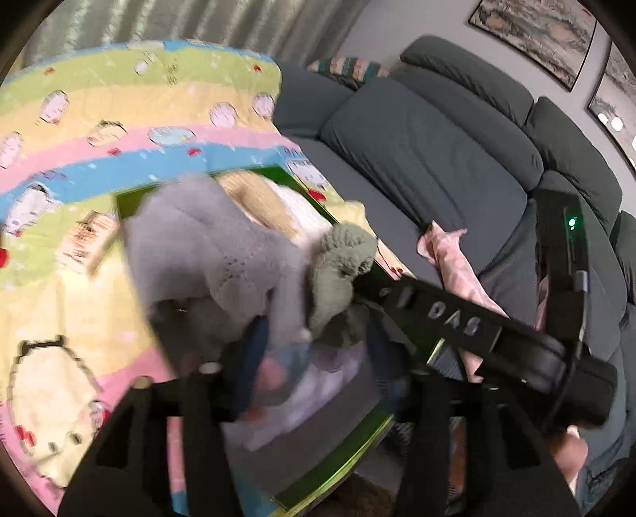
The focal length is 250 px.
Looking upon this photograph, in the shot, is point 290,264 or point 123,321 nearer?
point 290,264

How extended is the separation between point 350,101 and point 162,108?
601 millimetres

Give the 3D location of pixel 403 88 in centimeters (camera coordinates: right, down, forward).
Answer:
(29.6, -60.4, 66.5)

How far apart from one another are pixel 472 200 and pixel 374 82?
21.20 inches

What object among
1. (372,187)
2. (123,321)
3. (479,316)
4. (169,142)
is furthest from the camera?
(372,187)

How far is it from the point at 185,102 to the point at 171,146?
174mm

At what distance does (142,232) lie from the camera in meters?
0.11

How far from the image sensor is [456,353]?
0.37m

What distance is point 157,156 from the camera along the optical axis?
0.33 meters

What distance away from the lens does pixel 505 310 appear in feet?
1.85

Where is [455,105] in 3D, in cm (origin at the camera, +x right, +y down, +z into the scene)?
(47.4, -54.0, 62.0)

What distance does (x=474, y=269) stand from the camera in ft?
2.00

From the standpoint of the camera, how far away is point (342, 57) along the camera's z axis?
0.78 m

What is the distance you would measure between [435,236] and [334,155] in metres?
0.41

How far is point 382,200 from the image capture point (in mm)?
641

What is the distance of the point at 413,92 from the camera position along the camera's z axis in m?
0.66

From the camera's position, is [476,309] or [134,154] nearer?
[476,309]
